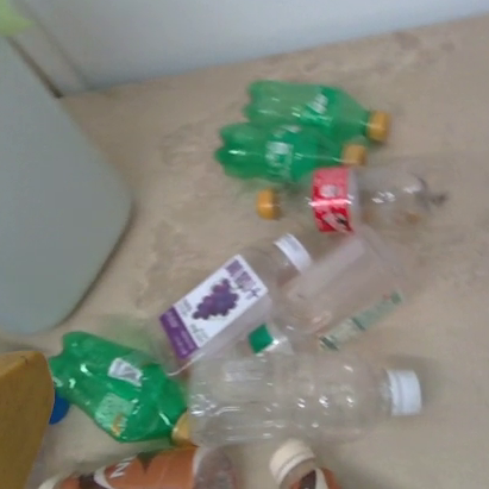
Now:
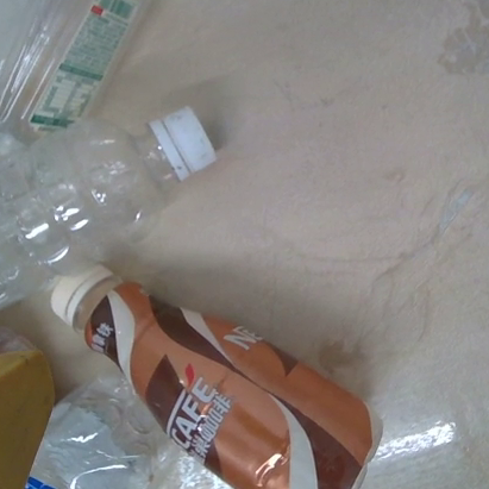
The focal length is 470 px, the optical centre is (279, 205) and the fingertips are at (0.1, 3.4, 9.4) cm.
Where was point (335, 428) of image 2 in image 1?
out of view
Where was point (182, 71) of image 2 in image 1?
[411, 346]
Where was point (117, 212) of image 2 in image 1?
[349, 416]
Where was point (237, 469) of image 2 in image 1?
out of view
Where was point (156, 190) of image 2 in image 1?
[374, 414]
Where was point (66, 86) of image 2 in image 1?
[346, 327]
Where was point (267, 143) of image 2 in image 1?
[455, 417]
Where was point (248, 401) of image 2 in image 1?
out of view
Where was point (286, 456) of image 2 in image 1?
out of view
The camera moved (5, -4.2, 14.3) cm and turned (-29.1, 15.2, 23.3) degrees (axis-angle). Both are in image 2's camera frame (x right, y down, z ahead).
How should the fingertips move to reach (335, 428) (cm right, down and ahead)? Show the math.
In image 1: out of view, so can't triangulate
Depth ≈ 17.8 cm
Right of the camera = (x − centre x) × depth / focal length = (335 − 279) × 17.8 / 470 = 2.1 cm
Down from the camera = (y − centre y) × depth / focal length = (428 − 205) × 17.8 / 470 = 8.4 cm
Offset = (right, down, depth) − fingertips = (2.1, 8.4, 17.8) − (0.1, 3.4, 9.4) = (2.0, 5.0, 8.4) cm
Is that point where the fingertips would close? no
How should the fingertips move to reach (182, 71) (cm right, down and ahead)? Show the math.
In image 1: (411, 346)
Lens distortion: small
Without the rotation = (411, 346) rotated by (29.1, -15.2, -23.3) degrees = (278, 70)
Disparity in x = 278 − 182 = 96 px
Pixels from centre = 278 − 279 = -1 px
Depth = (focal length × move right − pixels from centre × move ahead) / disparity = (470 × 5 − (-1) × 14.3) / 96 = (2350 − (-14.3)) / 96 = 2364.3 / 96 = 24.6 cm
Right of the camera = (x − centre x) × depth / focal length = (182 − 279) × 24.6 / 470 = -5.1 cm
Down from the camera = (y − centre y) × depth / focal length = (71 − 205) × 24.6 / 470 = -7.0 cm
Offset = (right, down, depth) − fingertips = (-5.1, -7.0, 24.6) − (0.1, 3.4, 9.4) = (-5.2, -10.4, 15.2) cm
Is that point where the fingertips would close? no
